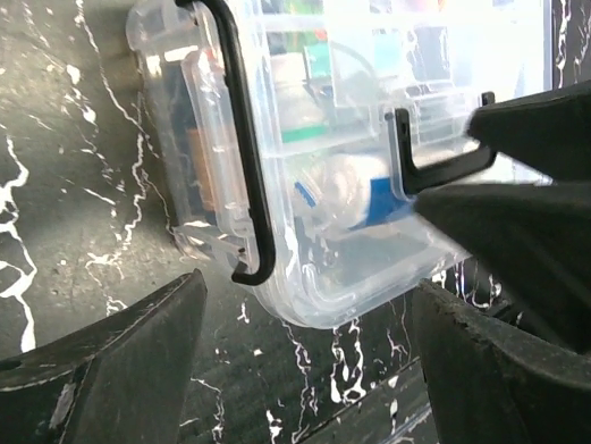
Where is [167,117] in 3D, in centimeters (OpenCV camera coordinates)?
(-7.5, -6.1, 26.5)

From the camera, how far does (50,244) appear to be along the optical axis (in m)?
0.242

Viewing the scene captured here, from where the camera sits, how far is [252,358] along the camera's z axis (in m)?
0.329

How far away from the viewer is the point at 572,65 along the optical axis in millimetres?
551

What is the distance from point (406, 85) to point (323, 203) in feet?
0.221

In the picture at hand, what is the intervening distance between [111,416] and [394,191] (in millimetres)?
149

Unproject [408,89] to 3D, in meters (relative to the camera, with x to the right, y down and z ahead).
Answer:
(0.051, -0.059, 0.198)

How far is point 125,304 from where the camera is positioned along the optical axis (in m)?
0.270

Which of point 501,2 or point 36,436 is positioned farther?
point 501,2

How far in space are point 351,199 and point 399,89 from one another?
54 millimetres

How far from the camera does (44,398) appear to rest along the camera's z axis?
63mm

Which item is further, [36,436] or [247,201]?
[247,201]

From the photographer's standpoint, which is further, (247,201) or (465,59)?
(465,59)

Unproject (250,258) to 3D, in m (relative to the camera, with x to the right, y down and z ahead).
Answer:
(-0.017, 0.014, 0.169)

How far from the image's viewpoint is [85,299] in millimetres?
256

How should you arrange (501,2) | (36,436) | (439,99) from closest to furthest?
(36,436), (439,99), (501,2)

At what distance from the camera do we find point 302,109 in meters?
0.167

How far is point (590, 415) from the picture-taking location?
52 mm

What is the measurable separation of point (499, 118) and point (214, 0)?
13.3 centimetres

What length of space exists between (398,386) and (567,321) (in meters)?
0.317

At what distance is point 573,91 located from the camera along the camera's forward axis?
17.7 centimetres

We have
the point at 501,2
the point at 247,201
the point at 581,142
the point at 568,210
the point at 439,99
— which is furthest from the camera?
the point at 501,2

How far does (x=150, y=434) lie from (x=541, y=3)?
0.941 feet
